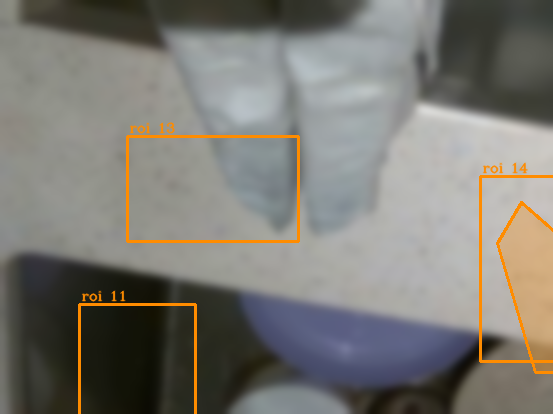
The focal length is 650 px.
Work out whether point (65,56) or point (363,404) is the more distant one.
point (363,404)
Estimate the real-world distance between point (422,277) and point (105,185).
13.0 centimetres
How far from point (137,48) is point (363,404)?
45.0 centimetres
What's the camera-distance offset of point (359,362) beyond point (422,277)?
27.2 centimetres
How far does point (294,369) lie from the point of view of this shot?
56.6 centimetres
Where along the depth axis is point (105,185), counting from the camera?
26.3 centimetres
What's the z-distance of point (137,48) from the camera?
23.3 centimetres
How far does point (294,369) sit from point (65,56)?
39.0 centimetres
